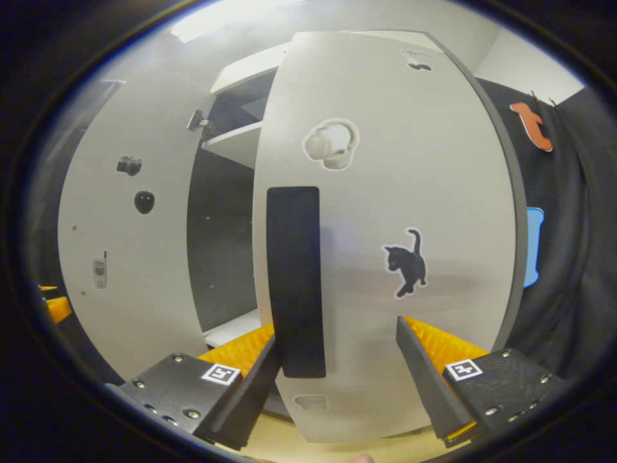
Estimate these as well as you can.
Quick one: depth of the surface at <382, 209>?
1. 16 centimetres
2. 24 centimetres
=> 1.
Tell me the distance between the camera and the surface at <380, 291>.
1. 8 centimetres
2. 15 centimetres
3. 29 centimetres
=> 2.
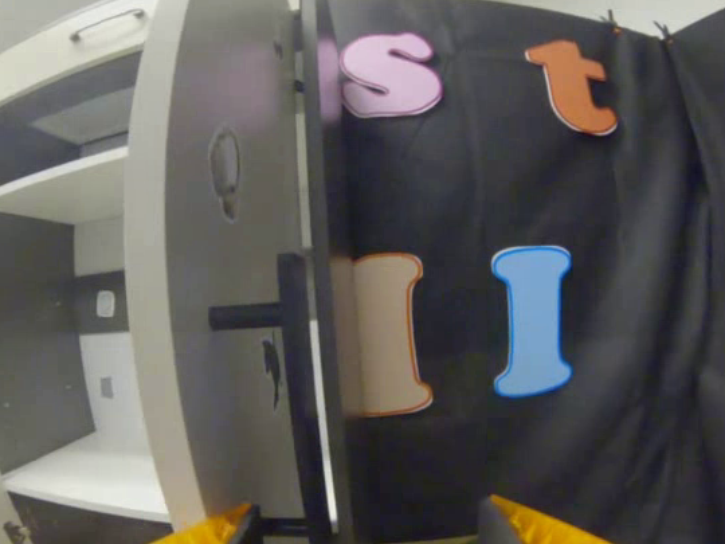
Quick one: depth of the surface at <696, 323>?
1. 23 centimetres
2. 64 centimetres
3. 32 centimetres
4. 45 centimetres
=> 2.
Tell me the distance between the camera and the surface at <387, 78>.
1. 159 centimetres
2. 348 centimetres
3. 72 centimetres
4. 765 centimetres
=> 3.
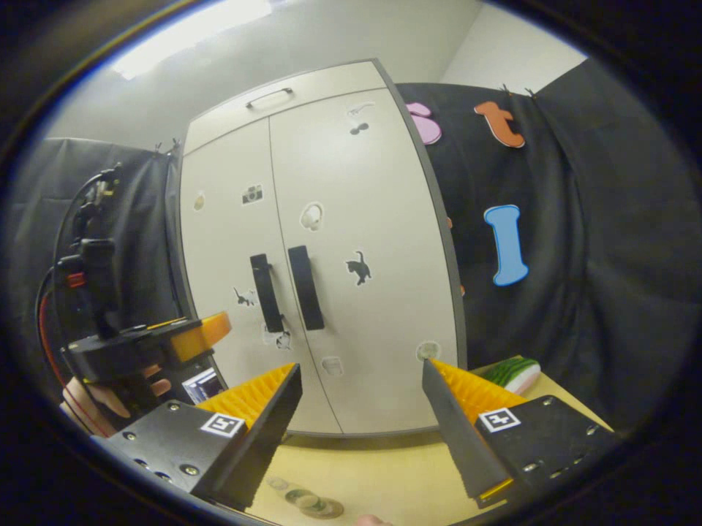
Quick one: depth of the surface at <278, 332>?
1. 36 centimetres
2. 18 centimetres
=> 1.
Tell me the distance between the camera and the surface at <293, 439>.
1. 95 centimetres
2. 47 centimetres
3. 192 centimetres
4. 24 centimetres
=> 2.
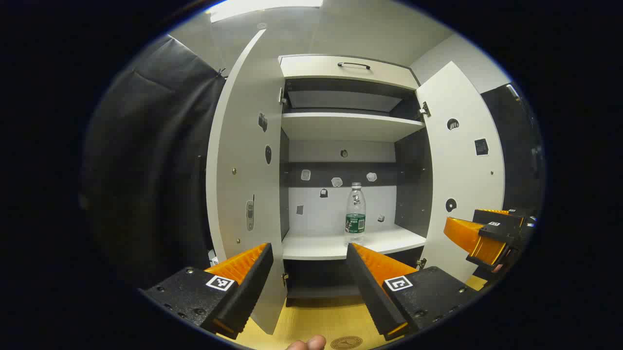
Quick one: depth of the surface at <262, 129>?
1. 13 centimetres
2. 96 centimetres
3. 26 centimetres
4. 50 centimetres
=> 3.
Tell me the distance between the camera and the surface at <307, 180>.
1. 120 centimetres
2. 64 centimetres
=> 2.
